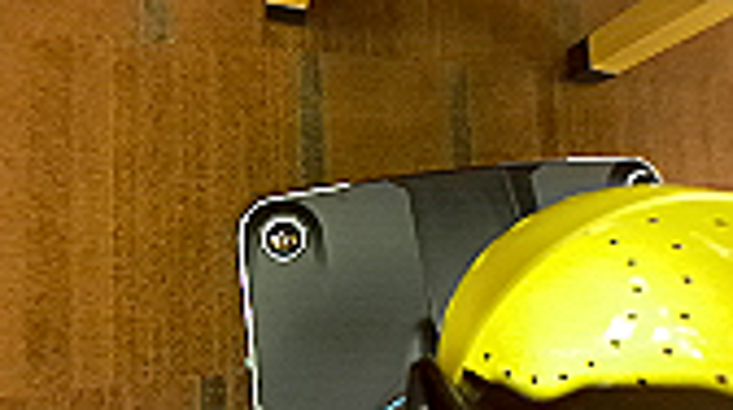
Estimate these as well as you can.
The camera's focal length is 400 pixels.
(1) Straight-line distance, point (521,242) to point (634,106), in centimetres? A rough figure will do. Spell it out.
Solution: one hundred eight centimetres
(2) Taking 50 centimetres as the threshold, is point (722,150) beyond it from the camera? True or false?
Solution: true
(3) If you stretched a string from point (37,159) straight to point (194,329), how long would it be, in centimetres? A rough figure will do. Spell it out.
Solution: forty-one centimetres
